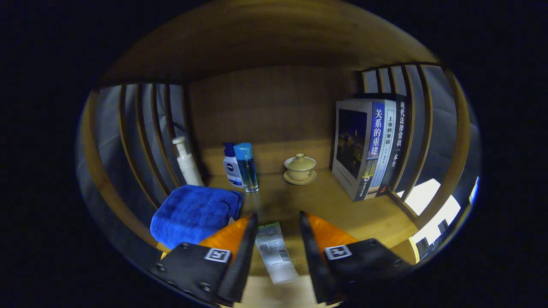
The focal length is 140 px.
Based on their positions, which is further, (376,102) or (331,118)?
(331,118)

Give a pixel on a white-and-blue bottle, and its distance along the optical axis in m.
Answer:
(232, 168), 0.336 m

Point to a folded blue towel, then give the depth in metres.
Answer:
(195,213), 0.199 metres

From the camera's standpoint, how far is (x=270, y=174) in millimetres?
430

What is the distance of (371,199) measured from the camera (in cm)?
26.8

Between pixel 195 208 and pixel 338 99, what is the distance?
1.525 ft

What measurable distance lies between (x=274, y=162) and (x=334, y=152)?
184mm

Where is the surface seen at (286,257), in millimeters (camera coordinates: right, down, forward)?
(12, 157, 149)

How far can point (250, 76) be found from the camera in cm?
31.2

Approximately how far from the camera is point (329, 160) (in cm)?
42.9

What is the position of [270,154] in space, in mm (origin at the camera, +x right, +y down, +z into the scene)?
(-23, -19, 417)

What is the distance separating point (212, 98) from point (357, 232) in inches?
19.94

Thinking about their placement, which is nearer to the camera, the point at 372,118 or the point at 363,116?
the point at 372,118

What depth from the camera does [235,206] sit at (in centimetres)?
24.4

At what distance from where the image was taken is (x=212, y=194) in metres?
0.236

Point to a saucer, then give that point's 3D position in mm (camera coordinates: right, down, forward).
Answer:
(305,182), at (70, 67, 350)

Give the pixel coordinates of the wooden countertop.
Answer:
(342,210)

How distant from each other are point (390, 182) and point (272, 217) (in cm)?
28.8

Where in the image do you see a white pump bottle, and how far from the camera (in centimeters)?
(187, 163), 29.5 centimeters

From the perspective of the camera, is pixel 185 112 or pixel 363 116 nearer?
pixel 363 116

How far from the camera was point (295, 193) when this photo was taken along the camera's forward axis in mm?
331

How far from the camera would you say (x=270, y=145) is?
40.5cm
